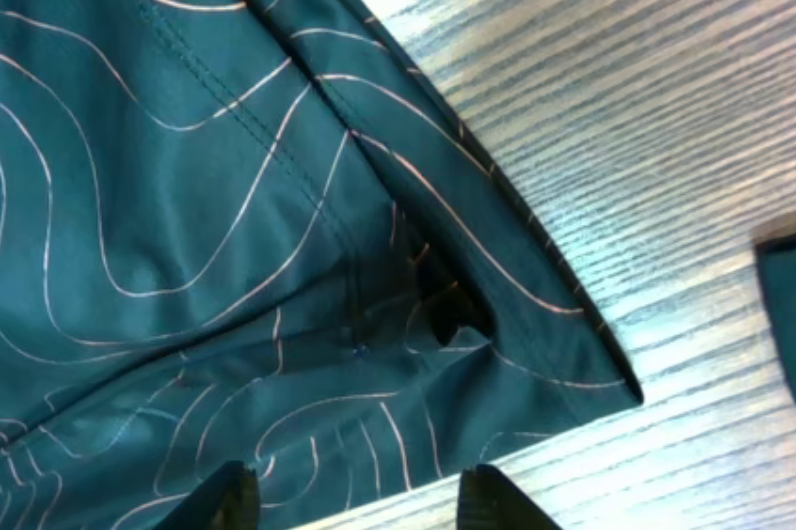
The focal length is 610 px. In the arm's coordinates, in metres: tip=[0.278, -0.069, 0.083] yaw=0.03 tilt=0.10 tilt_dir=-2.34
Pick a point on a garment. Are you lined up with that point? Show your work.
Garment: pixel (159, 254)
Spot straight below the gripper: (379, 255)
Offset right in the picture ≈ -0.060 m
Offset up in the picture ≈ 0.000 m
Picture right, in the arm's axes = (cos(yaw), sin(yaw)) = (cos(0.03), sin(0.03)) = (1.000, 0.030)
Picture up, in the arm's axes = (-sin(yaw), cos(yaw)) = (-0.030, 1.000)
Move = offset right × picture right + offset up × picture up = -0.060 × (1.000, 0.030) + 0.000 × (-0.030, 1.000) = (-0.060, -0.002) m
Goal = tip + move = (0.278, -0.069) + (-0.060, -0.002) = (0.218, -0.071) m
Distance to move = √((-0.060)² + (-0.002)²) = 0.060 m
Lined up (within 0.02 m)? 0.060 ≥ 0.02, so no
